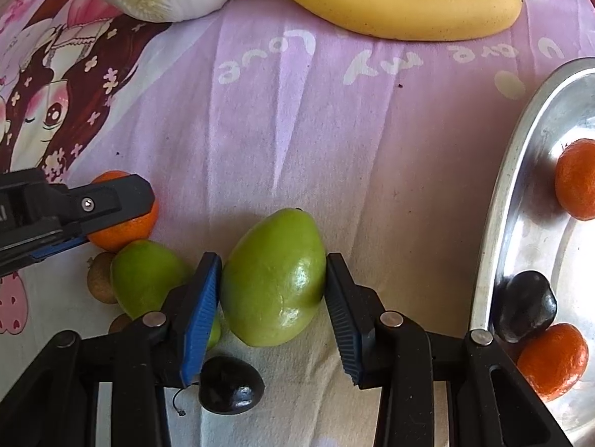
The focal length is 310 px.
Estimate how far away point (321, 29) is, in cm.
15.2
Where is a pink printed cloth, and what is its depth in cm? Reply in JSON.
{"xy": [253, 109], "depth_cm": 14.7}
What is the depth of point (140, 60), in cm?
18.1
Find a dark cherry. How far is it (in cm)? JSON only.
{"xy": [230, 387], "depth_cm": 10.0}
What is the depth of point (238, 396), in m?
0.099
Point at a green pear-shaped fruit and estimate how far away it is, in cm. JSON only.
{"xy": [272, 277], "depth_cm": 9.9}
